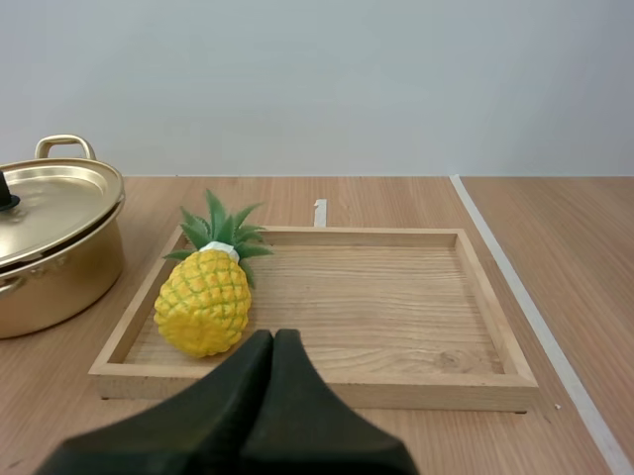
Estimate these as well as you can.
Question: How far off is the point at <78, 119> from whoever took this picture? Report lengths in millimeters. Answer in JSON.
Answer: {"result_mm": 449}

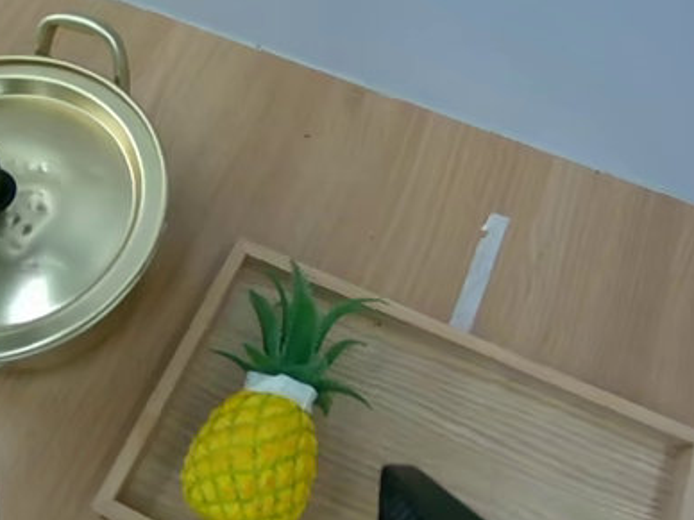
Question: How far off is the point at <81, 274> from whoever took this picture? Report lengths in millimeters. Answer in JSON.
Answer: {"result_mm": 308}

